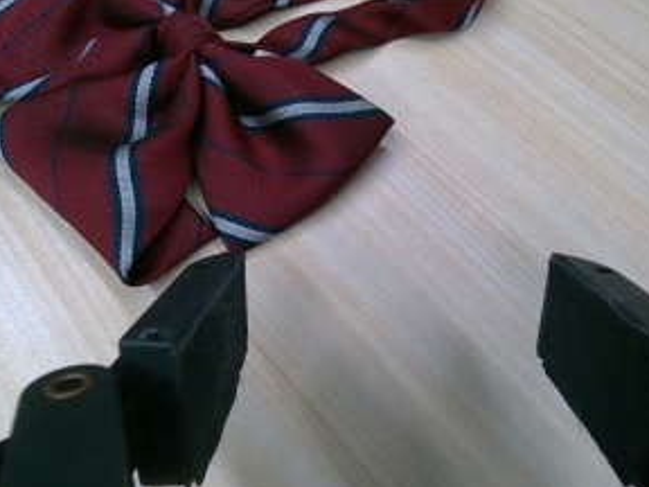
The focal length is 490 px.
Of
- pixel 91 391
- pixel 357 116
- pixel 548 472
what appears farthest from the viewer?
pixel 357 116

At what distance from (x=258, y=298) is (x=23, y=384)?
0.203 feet

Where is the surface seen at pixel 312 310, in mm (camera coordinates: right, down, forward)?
(-3, 18, 132)

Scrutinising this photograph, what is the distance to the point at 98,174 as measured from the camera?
0.134 m

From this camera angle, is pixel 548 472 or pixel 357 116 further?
pixel 357 116

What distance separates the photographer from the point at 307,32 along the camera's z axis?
0.501 ft

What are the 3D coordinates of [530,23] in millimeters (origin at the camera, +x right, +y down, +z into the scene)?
(71, -76, 165)

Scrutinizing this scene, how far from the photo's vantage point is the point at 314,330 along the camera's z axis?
0.425ft

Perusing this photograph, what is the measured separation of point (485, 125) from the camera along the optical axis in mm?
151

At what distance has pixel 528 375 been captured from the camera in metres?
0.124

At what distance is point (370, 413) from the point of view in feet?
0.400

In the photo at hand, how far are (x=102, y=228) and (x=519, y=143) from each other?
0.123 meters

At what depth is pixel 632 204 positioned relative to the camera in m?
0.141

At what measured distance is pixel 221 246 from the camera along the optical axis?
0.138 m

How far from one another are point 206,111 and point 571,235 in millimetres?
111

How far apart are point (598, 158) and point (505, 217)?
37mm

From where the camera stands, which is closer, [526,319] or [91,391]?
[91,391]
